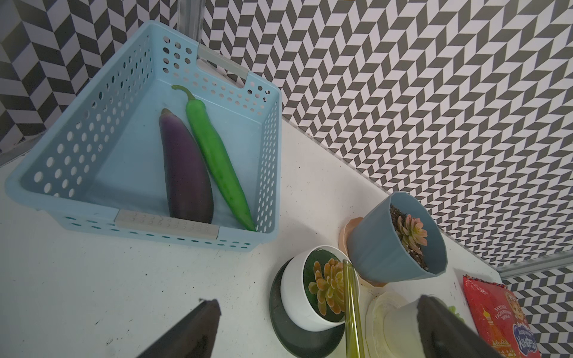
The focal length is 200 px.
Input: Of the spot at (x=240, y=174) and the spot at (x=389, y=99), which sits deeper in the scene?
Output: the spot at (x=389, y=99)
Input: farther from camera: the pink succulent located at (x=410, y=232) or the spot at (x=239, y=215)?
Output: the pink succulent located at (x=410, y=232)
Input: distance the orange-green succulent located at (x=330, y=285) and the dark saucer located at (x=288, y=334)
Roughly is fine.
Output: ~0.09 meters
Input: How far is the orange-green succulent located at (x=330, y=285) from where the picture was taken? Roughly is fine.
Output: ~0.26 meters
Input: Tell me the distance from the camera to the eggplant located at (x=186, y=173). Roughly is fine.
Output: ~0.28 meters
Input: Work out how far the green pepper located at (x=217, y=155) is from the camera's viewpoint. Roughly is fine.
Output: ~0.33 meters
